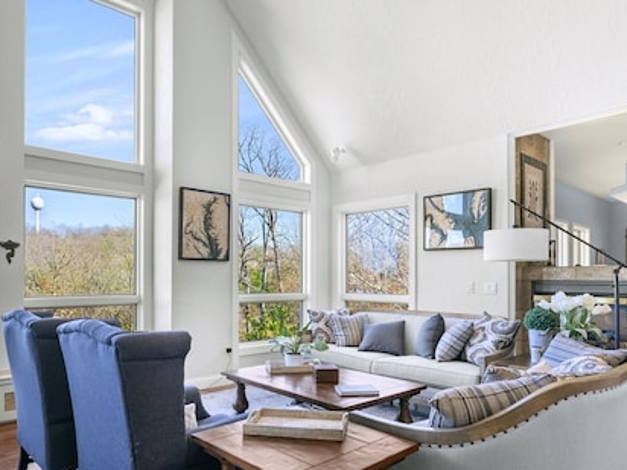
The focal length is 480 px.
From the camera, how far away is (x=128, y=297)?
499 cm

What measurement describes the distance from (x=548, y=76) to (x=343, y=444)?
4.07 m

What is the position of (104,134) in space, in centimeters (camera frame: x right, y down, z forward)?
(-220, -104, 501)

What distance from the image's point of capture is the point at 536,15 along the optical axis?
409 centimetres

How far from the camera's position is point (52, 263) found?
179 inches

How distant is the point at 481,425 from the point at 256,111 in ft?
17.0

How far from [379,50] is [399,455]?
438 centimetres

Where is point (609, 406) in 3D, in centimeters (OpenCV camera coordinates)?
(106, 62, 171)

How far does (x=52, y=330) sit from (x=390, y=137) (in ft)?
14.6

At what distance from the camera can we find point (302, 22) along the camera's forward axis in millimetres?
5276

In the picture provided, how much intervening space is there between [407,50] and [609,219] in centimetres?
737

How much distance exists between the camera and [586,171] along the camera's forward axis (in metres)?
7.24

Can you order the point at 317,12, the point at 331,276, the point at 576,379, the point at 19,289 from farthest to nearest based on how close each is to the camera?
the point at 331,276
the point at 317,12
the point at 19,289
the point at 576,379

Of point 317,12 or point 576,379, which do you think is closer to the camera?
point 576,379

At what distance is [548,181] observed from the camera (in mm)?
5636

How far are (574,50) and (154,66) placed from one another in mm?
4104

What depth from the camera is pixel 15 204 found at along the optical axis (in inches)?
169

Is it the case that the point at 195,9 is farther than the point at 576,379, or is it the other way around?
the point at 195,9

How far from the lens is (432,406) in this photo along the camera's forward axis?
69.5 inches

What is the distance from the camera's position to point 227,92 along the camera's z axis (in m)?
5.59

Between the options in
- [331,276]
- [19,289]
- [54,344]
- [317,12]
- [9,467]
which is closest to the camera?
[54,344]

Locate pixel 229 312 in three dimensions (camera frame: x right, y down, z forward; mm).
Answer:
(-983, 904, 5437)
